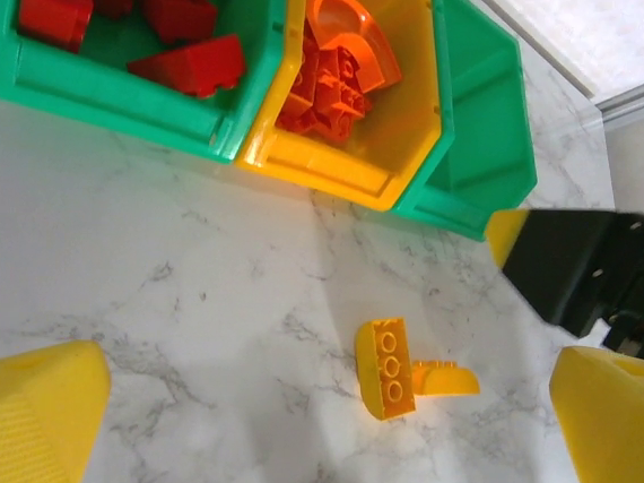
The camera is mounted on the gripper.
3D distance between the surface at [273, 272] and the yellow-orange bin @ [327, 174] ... 7.0 centimeters.
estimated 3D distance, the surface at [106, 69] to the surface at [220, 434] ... 19.3 centimeters.
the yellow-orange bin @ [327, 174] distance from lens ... 27.8 centimeters.
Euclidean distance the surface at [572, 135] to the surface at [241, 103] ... 57.6 centimeters.
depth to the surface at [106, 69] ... 19.8 centimeters.
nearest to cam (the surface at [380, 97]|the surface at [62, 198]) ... The surface at [62, 198].
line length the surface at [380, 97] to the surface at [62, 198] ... 22.5 centimeters.
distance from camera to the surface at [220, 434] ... 24.3 centimeters.
